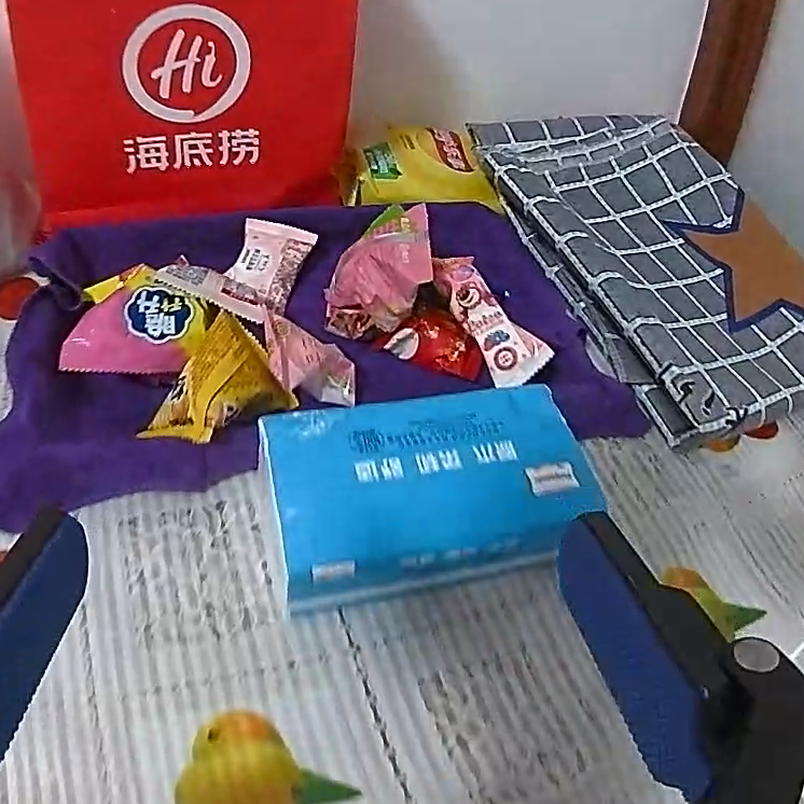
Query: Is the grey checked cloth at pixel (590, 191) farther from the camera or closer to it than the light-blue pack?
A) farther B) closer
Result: A) farther
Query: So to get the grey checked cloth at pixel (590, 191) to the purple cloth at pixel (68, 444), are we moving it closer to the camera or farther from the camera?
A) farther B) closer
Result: B) closer
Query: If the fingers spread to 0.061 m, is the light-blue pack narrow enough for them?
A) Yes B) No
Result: B) No
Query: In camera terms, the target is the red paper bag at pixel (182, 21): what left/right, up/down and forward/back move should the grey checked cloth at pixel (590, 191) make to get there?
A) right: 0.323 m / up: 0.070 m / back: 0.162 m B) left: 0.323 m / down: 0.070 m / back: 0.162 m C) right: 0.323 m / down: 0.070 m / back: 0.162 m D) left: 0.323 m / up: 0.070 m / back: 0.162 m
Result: D) left: 0.323 m / up: 0.070 m / back: 0.162 m
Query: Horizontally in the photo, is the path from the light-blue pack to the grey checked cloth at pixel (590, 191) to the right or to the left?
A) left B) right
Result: B) right
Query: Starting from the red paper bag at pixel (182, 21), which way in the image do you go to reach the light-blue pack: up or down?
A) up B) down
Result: B) down
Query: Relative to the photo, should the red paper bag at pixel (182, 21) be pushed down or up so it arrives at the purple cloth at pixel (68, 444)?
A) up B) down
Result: B) down
